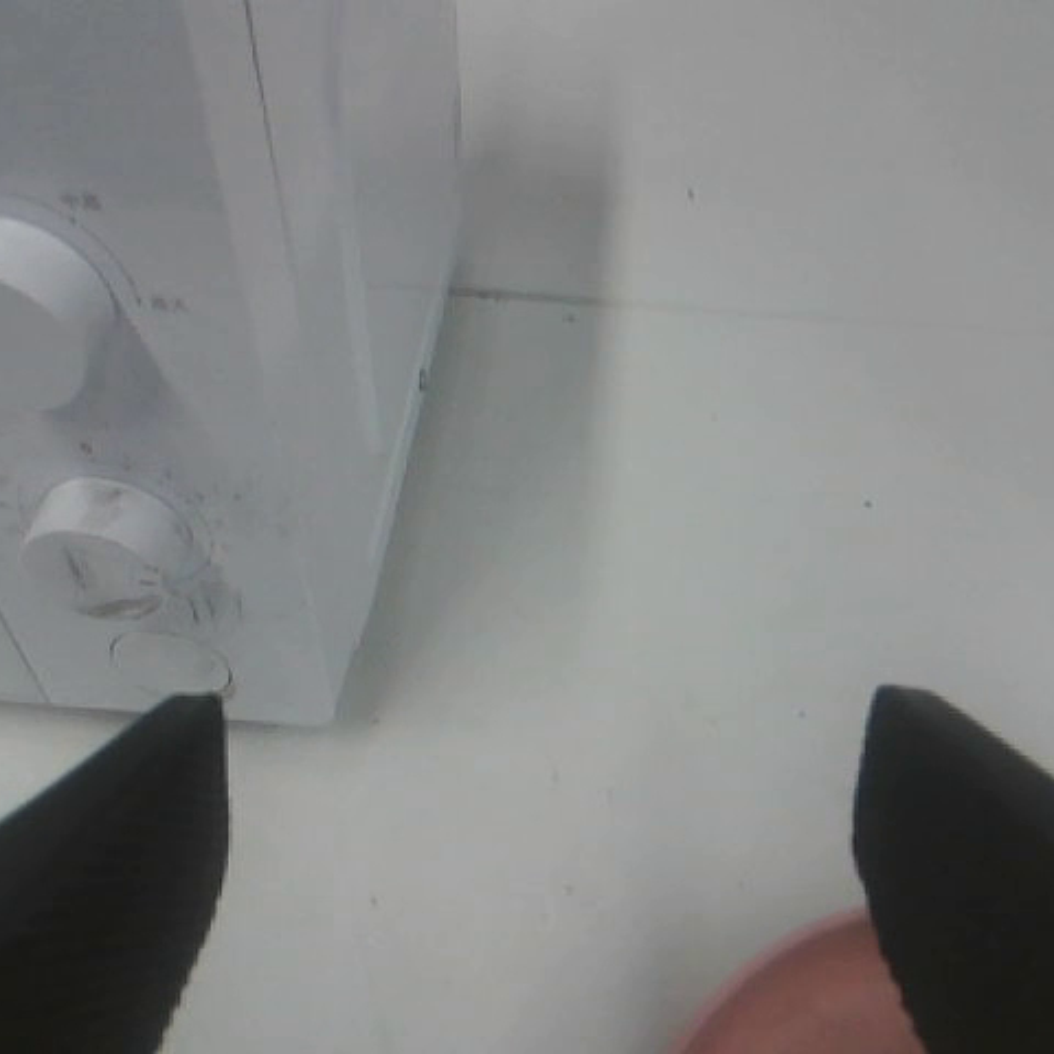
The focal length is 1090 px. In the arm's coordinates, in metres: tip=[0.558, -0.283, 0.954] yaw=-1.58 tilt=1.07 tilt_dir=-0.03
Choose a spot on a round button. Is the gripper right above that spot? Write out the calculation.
Round button: at (5, 308)
Where the gripper would land: below the image
Error right in the image ≈ -0.102 m
Error up in the image ≈ 0.114 m
Image right, in the arm's axes = (cos(yaw), sin(yaw)) = (cos(-1.58), sin(-1.58)) = (-0.009, -1.000)
Image up, in the arm's axes = (-sin(yaw), cos(yaw)) = (1.000, -0.009)
Move = error right × image right + error up × image up = -0.102 × (-0.009, -1.000) + 0.114 × (1.000, -0.009) = (0.115, 0.101) m
New position = tip + move = (0.558, -0.283) + (0.115, 0.101) = (0.673, -0.182) m
Distance to move = √(0.115² + 0.101²) = 0.153 m
Lined up (within 0.02 m)? 0.153 ≥ 0.02, so no
